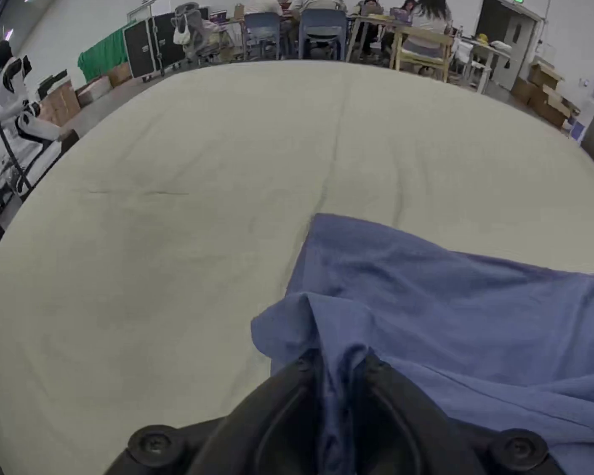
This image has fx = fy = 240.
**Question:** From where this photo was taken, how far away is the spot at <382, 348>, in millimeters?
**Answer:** ~146 mm

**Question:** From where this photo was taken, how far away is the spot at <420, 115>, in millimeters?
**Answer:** ~415 mm

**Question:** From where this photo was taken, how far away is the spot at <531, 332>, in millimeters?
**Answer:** ~129 mm

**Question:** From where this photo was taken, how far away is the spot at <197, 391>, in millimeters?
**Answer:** ~146 mm

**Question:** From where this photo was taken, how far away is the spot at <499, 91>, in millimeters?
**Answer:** ~3123 mm

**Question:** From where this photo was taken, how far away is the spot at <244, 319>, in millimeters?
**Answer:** ~180 mm

